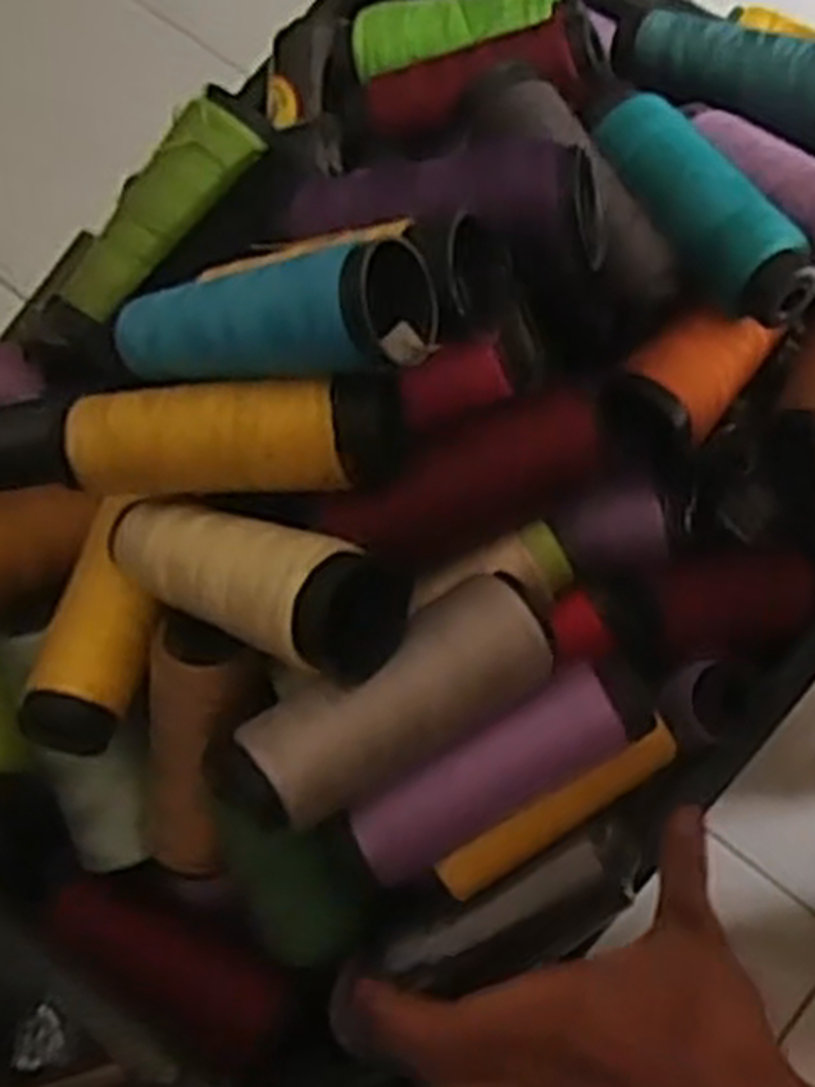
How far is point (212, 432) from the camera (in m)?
0.389
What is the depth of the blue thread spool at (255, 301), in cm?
39.5
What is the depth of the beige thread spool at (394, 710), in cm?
40.7
